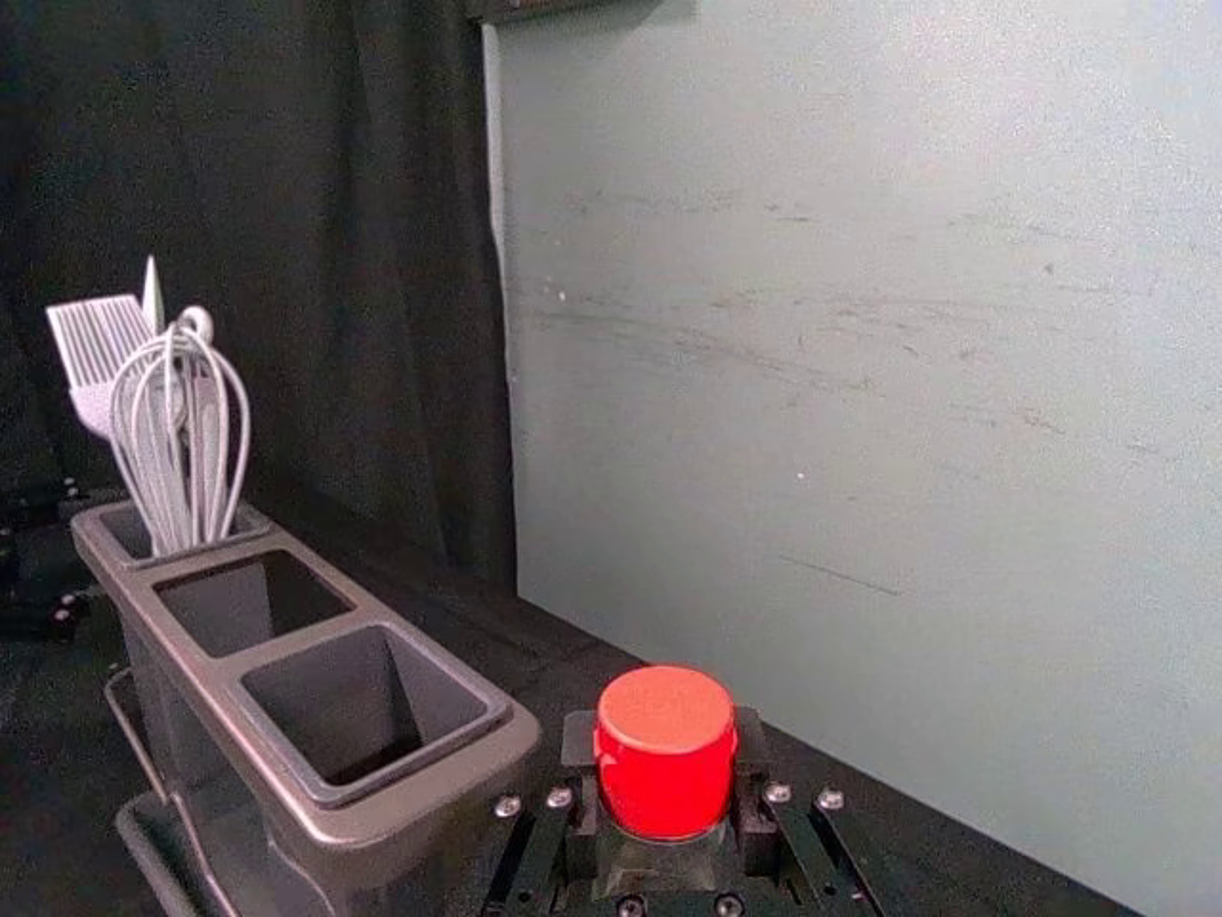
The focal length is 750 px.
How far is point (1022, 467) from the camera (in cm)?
58.8
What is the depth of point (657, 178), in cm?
74.5
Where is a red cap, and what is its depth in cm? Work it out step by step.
Pixel: (667, 698)
Endpoints: (667, 665), (667, 841)
Span in pixels = 841 − 665 = 176 px
Real span ≈ 3.1 cm
Depth = focal length × real span / span in pixels = 750 × 3.1 / 176 = 13.2 cm
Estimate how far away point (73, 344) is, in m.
0.271
